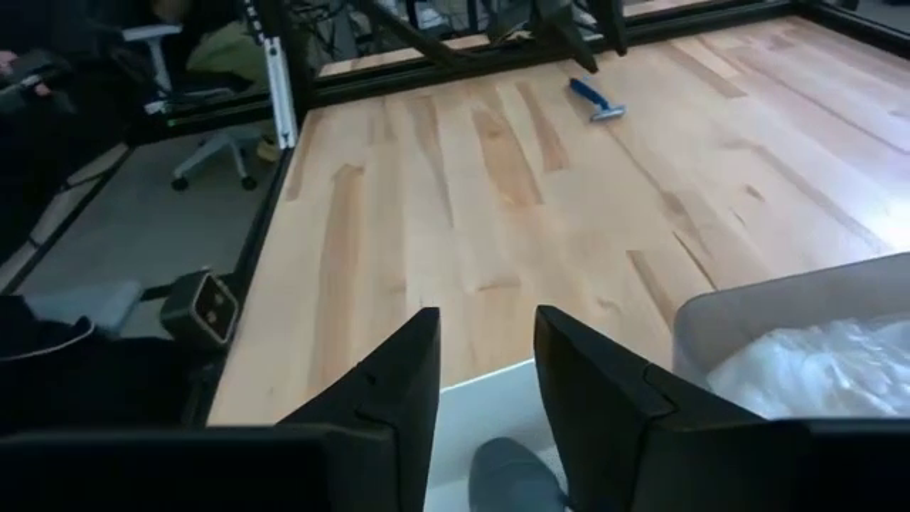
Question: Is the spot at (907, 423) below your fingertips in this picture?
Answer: Yes.

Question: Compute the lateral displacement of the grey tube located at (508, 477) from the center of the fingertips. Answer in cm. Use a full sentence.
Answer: Taken left-right from the claw, the grey tube located at (508, 477) is located 1.4 centimeters right.

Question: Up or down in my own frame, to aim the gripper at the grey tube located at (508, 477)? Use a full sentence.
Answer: For pointing at the grey tube located at (508, 477), the required vertical shift in the tool frame is down.

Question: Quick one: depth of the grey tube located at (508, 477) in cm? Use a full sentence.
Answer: From where the picture was taken, the grey tube located at (508, 477) is about 20.5 centimeters away.

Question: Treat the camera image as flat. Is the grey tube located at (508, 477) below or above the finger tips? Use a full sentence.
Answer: The grey tube located at (508, 477) appears below the finger tips in the camera image.

